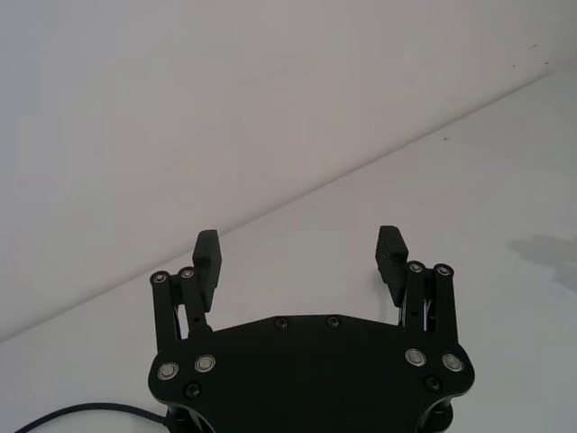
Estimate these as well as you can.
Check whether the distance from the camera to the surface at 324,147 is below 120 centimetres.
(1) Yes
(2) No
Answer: 1
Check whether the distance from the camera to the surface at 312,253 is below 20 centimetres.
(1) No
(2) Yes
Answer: 1
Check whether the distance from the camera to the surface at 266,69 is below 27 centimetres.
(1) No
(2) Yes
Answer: 1
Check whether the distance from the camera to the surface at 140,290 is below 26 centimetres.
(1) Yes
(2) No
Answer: 2
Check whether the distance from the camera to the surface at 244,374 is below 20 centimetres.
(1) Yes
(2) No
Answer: 1
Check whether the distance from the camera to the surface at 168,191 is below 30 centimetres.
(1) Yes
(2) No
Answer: 2
